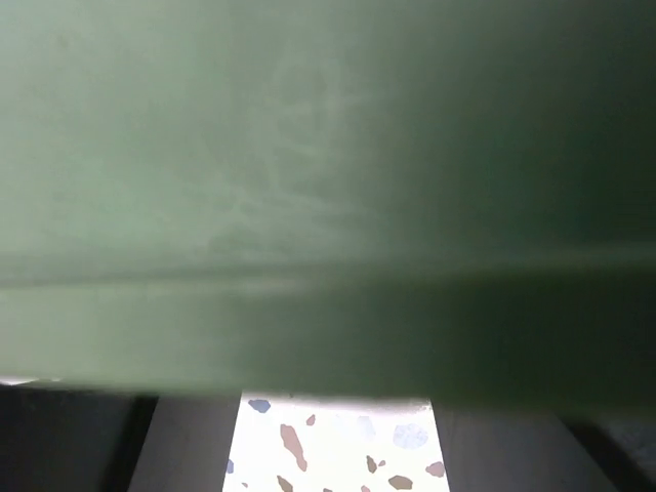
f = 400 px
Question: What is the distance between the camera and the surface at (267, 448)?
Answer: around 26 cm

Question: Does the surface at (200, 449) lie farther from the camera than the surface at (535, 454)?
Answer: yes

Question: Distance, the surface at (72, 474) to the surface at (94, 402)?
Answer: around 1 cm

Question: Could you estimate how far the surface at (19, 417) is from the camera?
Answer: around 4 cm

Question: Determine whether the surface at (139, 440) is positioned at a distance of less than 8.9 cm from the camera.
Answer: yes

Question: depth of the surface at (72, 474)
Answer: around 5 cm

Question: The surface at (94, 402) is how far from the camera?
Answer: around 5 cm

